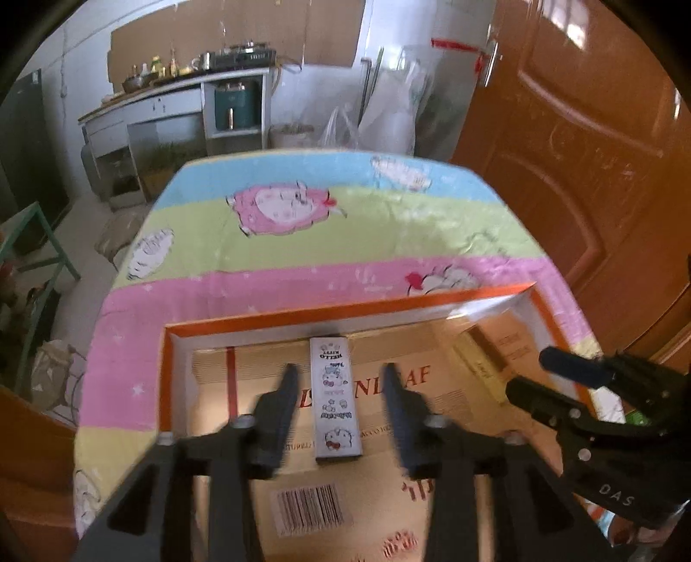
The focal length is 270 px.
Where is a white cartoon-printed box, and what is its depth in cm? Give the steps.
Location: (336, 398)
Opposite edges: (311, 399), (354, 395)
Size in the image = √((354 − 311)² + (399 − 395)²) = 43 px
Real size ≈ 2.4 cm
Depth = focal length × real size ÷ size in the image = 270 × 2.4 ÷ 43 = 15.1 cm
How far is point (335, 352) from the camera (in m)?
0.162
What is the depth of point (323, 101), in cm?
138.4
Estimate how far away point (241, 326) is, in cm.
15.2
